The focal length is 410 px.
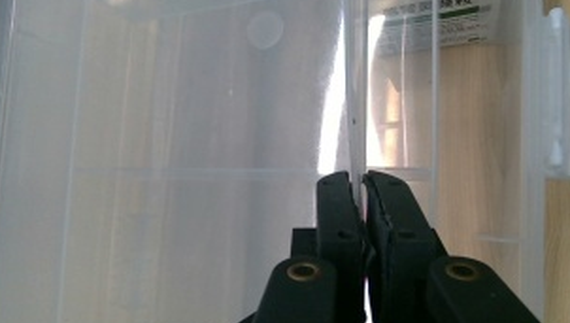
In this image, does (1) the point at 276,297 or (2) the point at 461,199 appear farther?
(2) the point at 461,199

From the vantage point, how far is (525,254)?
0.145m

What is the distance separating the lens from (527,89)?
0.518 ft

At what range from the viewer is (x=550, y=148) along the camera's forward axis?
149 millimetres

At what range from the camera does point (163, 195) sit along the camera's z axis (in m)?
0.237

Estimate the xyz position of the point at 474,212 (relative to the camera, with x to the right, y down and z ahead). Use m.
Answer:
(0.117, 0.032, 0.244)

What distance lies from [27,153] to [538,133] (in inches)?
11.25

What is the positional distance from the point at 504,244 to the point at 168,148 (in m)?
0.205

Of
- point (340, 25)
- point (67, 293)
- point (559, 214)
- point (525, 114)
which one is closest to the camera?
point (525, 114)

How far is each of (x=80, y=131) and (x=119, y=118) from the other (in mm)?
29

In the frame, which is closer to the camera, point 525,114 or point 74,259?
point 525,114

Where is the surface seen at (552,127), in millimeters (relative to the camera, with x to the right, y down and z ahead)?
(103, -13, 150)

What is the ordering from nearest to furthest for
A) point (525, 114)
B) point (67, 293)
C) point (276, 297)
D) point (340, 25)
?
point (276, 297)
point (525, 114)
point (340, 25)
point (67, 293)

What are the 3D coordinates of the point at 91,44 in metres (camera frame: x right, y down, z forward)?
(-0.117, -0.071, 0.263)

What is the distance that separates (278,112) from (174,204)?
8.0cm

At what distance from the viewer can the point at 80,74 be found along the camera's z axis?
0.860 feet

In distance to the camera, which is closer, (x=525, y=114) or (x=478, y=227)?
(x=525, y=114)

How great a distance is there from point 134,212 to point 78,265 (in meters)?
0.049

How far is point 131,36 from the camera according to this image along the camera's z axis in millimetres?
253

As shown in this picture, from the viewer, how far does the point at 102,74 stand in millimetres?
257

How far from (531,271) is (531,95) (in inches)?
2.69

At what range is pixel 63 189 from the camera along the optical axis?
257 mm

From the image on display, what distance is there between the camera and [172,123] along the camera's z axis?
0.777 ft
